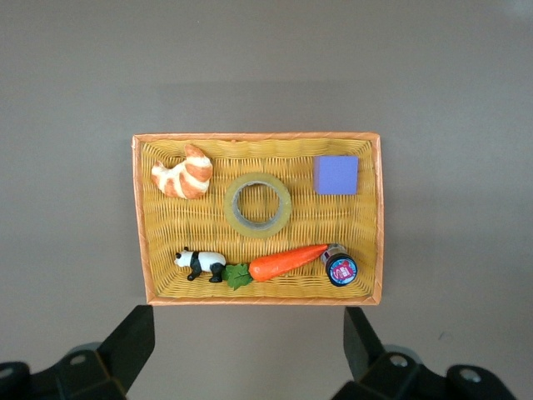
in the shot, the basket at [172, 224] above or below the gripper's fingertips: Above.
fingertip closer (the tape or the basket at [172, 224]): The tape.
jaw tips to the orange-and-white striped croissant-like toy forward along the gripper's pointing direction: 36.9 cm.
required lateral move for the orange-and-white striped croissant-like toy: Left.
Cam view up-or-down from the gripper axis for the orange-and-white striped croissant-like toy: Up.
